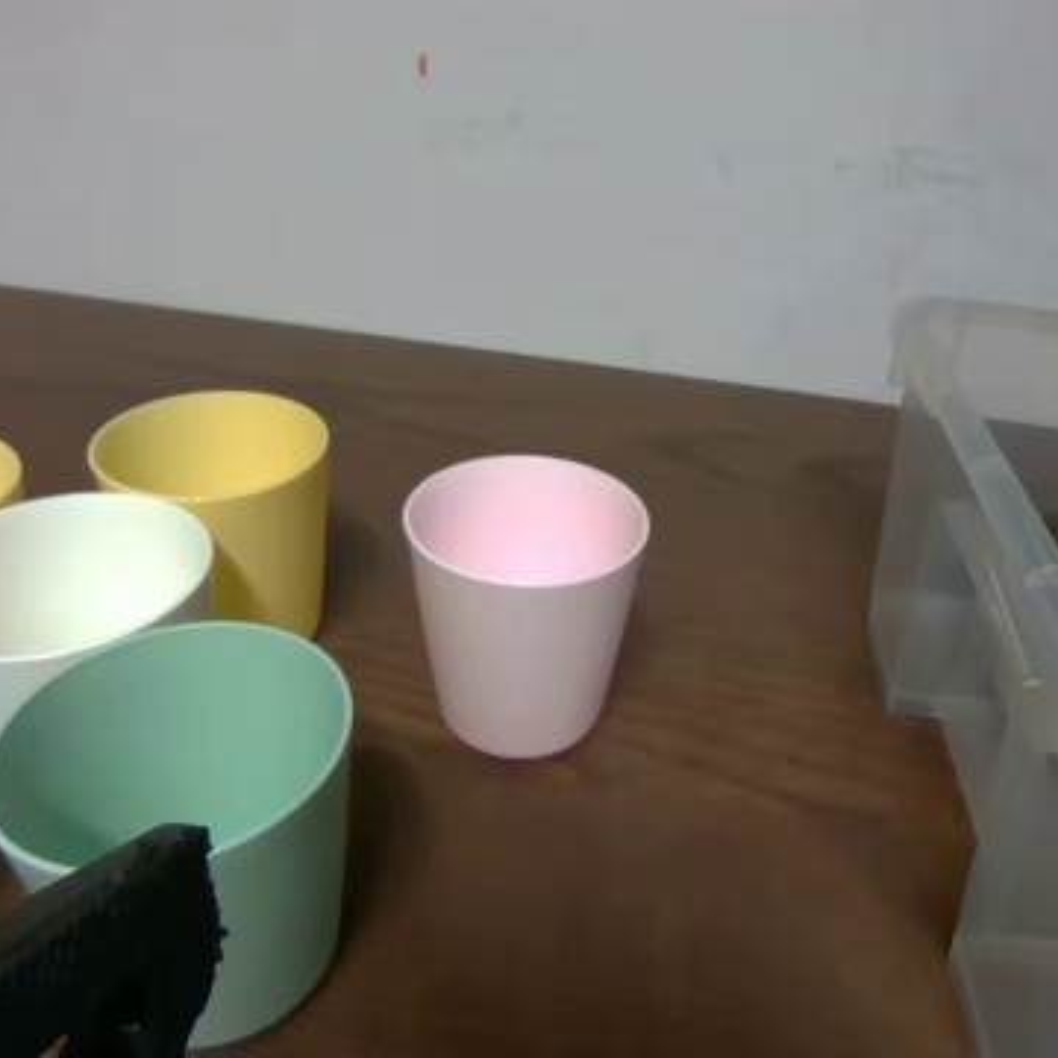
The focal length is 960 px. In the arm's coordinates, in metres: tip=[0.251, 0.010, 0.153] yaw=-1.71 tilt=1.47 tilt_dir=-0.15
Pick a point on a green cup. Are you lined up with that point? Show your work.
Green cup: at (186, 730)
Where the gripper would land if lowered straight down: below the picture
Gap right in the picture: about -0.111 m
Gap up in the picture: about 0.124 m
Picture right, in the arm's axes = (cos(yaw), sin(yaw)) = (cos(-1.71), sin(-1.71)) = (-0.139, -0.990)
Picture up, in the arm's axes = (-sin(yaw), cos(yaw)) = (0.990, -0.139)
Move = gap right * picture right + gap up * picture up = -0.111 * (-0.139, -0.990) + 0.124 * (0.990, -0.139) = (0.138, 0.093) m
New position = tip + move = (0.251, 0.010) + (0.138, 0.093) = (0.389, 0.103) m
Distance to move = sqrt(0.138^2 + 0.093^2) = 0.166 m
Lined up (within 0.02 m)? 0.166 >= 0.02, so no
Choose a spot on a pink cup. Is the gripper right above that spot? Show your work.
Pink cup: at (524, 524)
Where the gripper would land if lowered straight down: below the picture
Gap right in the picture: about -0.033 m
Gap up in the picture: about 0.228 m
Picture right, in the arm's axes = (cos(yaw), sin(yaw)) = (cos(-1.71), sin(-1.71)) = (-0.139, -0.990)
Picture up, in the arm's axes = (-sin(yaw), cos(yaw)) = (0.990, -0.139)
Move = gap right * picture right + gap up * picture up = -0.033 * (-0.139, -0.990) + 0.228 * (0.990, -0.139) = (0.230, 0.001) m
New position = tip + move = (0.251, 0.010) + (0.230, 0.001) = (0.481, 0.011) m
Distance to move = sqrt(0.230^2 + 0.001^2) = 0.230 m
Lined up (within 0.02 m)? 0.230 >= 0.02, so no
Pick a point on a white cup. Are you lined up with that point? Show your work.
White cup: at (74, 571)
Where the gripper would land if lowered straight down: below the picture
Gap right in the picture: about -0.166 m
Gap up in the picture: about 0.177 m
Picture right, in the arm's axes = (cos(yaw), sin(yaw)) = (cos(-1.71), sin(-1.71)) = (-0.139, -0.990)
Picture up, in the arm's axes = (-sin(yaw), cos(yaw)) = (0.990, -0.139)
Move = gap right * picture right + gap up * picture up = -0.166 * (-0.139, -0.990) + 0.177 * (0.990, -0.139) = (0.198, 0.140) m
New position = tip + move = (0.251, 0.010) + (0.198, 0.140) = (0.449, 0.150) m
Distance to move = sqrt(0.198^2 + 0.140^2) = 0.242 m
Lined up (within 0.02 m)? 0.242 >= 0.02, so no
